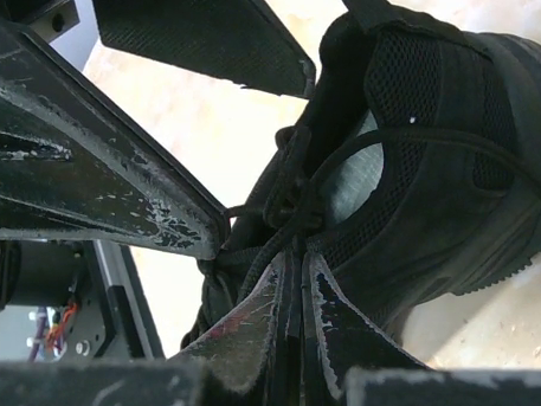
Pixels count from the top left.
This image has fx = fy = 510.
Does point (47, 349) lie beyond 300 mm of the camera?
Yes.

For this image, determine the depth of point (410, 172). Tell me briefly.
Approximately 152 mm.

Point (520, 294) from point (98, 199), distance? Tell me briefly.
The distance is about 173 mm.

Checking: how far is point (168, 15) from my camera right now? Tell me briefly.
161 mm or so.

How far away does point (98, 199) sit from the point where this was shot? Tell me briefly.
Depth: 113 mm.

